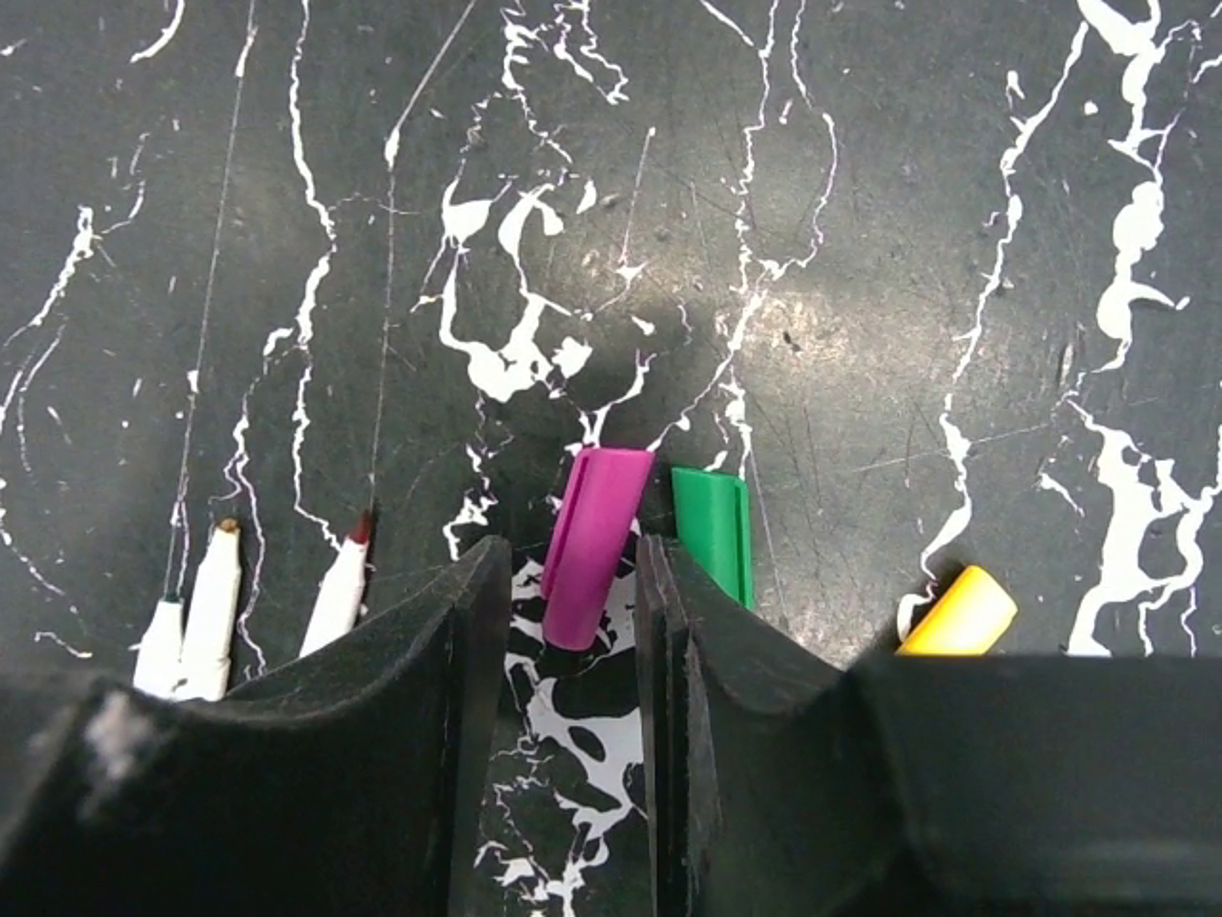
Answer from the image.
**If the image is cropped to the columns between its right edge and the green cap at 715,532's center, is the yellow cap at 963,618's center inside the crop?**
Yes

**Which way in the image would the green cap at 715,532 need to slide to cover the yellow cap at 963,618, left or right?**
Right

